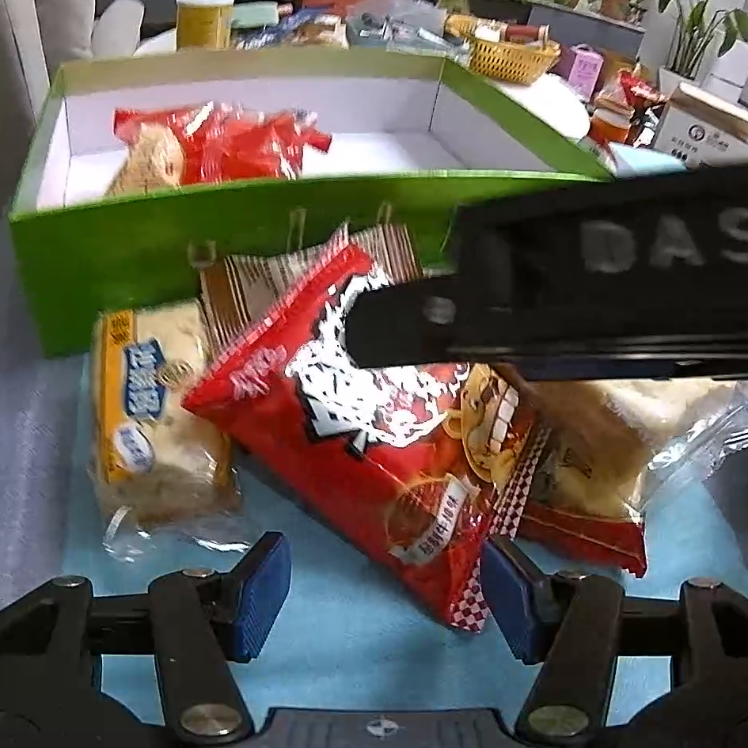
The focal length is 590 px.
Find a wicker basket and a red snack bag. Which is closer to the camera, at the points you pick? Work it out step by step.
Wicker basket: at (507, 62), depth ≈ 85.1 cm
Red snack bag: at (415, 462), depth ≈ 17.1 cm
Comparison: 17.1 < 85.1
Closer: red snack bag
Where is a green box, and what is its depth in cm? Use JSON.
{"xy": [423, 133], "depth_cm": 41.9}
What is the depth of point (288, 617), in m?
0.166
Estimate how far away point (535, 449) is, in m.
0.192
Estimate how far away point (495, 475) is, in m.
0.183
